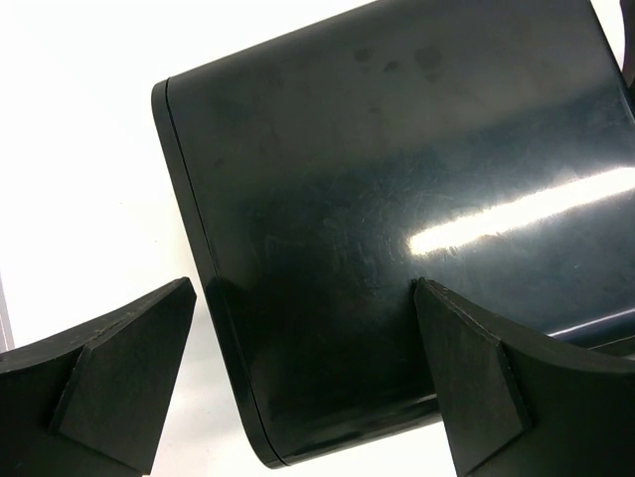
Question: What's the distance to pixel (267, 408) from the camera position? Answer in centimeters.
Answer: Roughly 16.0 cm.

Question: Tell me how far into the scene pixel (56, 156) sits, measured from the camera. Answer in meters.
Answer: Roughly 0.381 m.

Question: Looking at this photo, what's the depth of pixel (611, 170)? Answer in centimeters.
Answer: Roughly 15.1 cm.

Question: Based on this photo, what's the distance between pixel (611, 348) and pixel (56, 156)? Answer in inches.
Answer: Roughly 17.9 in.

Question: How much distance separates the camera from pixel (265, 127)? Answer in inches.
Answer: Roughly 6.6 in.

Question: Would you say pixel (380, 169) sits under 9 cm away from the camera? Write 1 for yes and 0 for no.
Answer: 0

